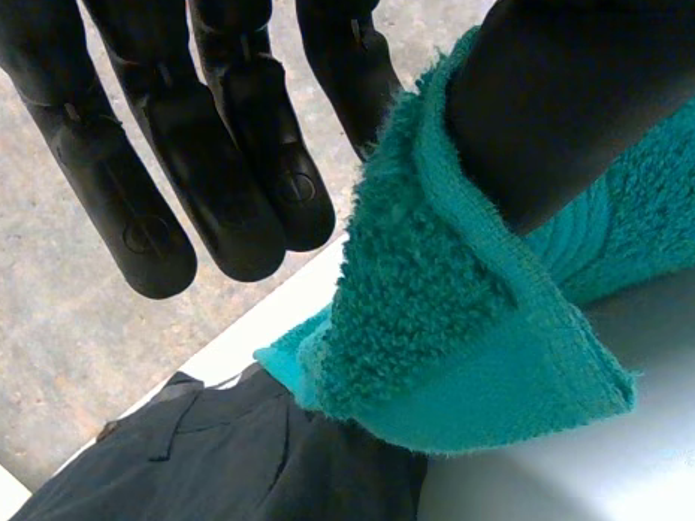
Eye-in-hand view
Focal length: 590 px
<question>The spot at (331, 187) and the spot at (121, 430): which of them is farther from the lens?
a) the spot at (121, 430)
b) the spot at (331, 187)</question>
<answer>b)</answer>
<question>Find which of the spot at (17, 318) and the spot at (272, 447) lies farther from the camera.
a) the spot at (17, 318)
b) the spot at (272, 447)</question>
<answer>a)</answer>
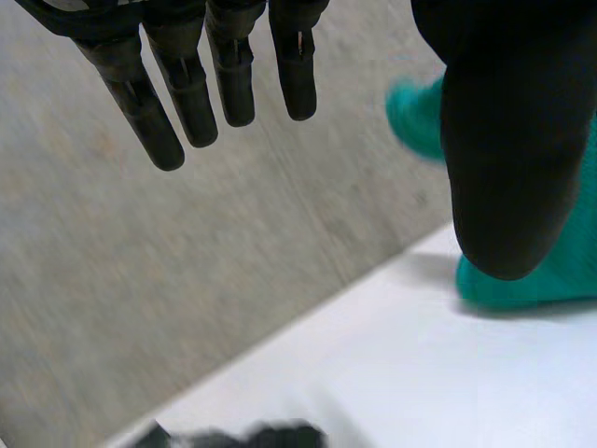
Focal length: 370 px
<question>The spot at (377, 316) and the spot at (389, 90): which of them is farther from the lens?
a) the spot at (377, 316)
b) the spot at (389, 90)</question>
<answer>b)</answer>
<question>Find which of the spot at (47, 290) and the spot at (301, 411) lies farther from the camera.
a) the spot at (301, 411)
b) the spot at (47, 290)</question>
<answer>b)</answer>
